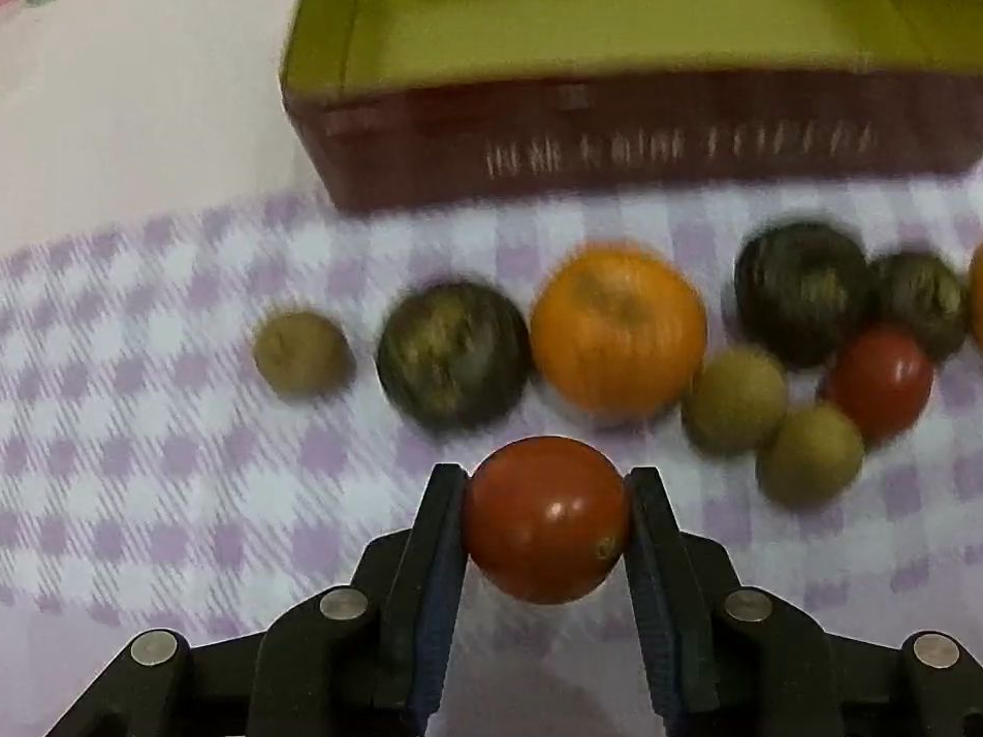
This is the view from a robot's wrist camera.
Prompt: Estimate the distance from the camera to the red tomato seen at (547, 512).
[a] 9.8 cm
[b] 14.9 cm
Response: [a] 9.8 cm

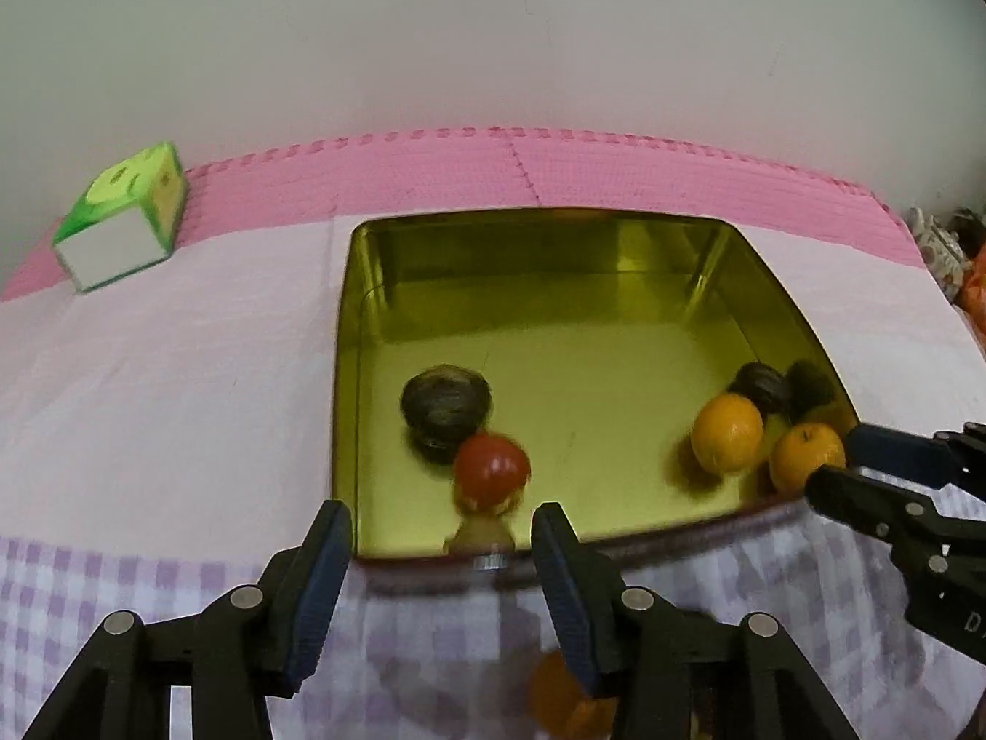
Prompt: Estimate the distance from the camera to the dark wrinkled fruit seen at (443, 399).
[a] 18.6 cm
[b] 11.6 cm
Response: [a] 18.6 cm

